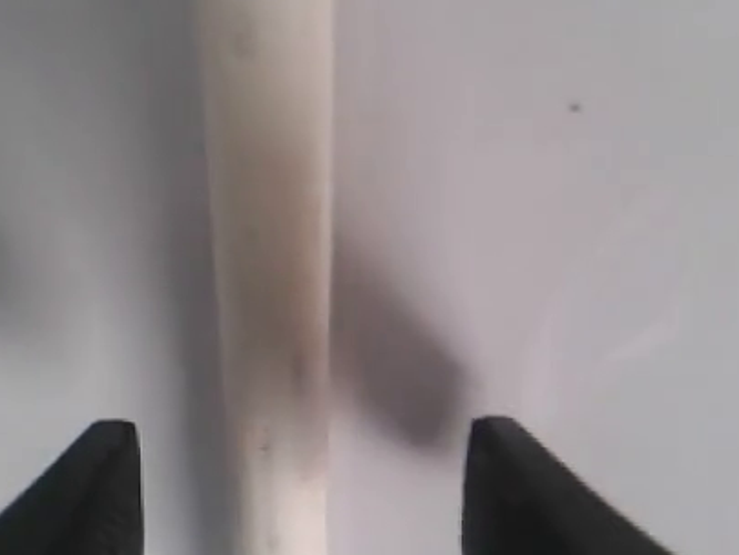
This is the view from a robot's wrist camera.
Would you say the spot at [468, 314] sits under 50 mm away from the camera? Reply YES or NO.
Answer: NO.
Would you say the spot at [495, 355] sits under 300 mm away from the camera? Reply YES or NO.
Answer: YES.
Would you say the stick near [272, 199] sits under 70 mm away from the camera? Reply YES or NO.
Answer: NO.
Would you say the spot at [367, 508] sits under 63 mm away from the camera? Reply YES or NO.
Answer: NO.
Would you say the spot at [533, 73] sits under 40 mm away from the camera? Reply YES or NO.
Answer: NO.
